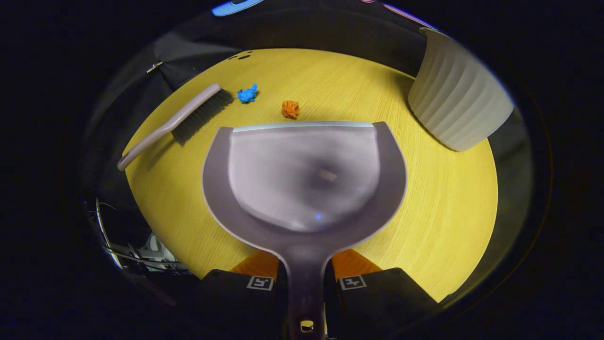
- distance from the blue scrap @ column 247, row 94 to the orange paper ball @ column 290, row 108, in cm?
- About 10.0 cm apart.
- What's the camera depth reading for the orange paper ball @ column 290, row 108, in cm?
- That's 20.4 cm.
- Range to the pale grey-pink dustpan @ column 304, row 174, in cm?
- 16.4 cm, roughly.
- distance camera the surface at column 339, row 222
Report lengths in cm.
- Looks like 14.5 cm.
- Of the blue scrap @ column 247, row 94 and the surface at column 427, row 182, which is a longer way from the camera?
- That's the blue scrap @ column 247, row 94.
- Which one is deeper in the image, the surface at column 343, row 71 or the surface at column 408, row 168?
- The surface at column 343, row 71.
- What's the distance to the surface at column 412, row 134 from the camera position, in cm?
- Looks like 19.6 cm.
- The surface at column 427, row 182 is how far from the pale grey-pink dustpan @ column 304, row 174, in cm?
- That's roughly 18.2 cm.
